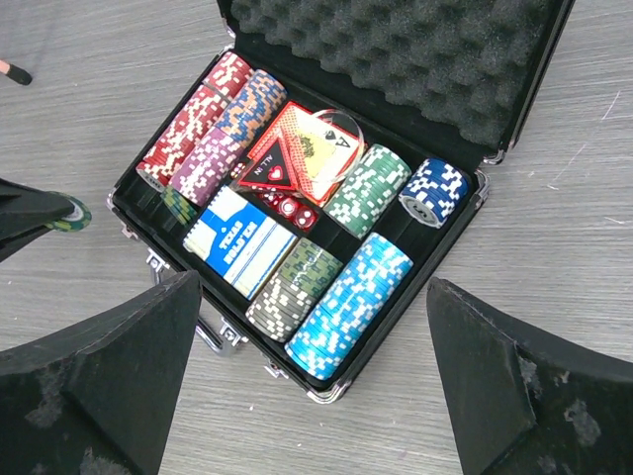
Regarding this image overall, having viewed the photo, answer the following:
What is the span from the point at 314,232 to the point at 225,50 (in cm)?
21.5

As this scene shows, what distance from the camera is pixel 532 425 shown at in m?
0.077

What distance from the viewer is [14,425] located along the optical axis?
0.201 ft

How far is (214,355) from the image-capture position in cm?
37.5

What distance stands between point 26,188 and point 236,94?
198 mm

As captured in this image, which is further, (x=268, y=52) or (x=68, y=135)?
(x=68, y=135)

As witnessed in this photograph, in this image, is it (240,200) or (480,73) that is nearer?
(480,73)

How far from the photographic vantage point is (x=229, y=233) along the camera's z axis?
1.220ft

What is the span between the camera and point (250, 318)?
322mm

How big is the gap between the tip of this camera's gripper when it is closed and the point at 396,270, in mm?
167

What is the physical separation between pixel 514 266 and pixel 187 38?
43.9cm

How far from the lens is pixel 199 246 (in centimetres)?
37.8

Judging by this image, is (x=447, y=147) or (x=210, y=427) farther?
(x=210, y=427)

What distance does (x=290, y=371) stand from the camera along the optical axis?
0.314m

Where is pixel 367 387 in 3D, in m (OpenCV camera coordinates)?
(0.039, 0.115, 0.328)

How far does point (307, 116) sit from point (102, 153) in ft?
0.864

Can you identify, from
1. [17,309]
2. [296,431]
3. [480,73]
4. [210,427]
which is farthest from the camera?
[17,309]

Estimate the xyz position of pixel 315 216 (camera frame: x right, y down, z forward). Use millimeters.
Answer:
(-1, -18, 357)

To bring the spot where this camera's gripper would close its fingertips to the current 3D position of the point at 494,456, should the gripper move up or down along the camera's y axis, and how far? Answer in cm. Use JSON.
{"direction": "down", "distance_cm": 3.1}

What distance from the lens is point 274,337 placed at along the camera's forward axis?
0.320m

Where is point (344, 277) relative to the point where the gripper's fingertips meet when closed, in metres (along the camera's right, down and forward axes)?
(0.023, 0.012, 0.163)

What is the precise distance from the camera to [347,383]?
305 millimetres

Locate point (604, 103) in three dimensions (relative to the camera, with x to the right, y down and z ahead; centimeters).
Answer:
(22.8, -10.6, 33.4)

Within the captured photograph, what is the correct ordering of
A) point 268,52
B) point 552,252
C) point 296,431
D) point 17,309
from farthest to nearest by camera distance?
point 17,309
point 268,52
point 296,431
point 552,252

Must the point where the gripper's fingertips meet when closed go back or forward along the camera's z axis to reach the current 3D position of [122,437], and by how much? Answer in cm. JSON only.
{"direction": "back", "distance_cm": 5.5}

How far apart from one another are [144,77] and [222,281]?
0.296 m

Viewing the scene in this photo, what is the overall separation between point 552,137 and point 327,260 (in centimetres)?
20.6
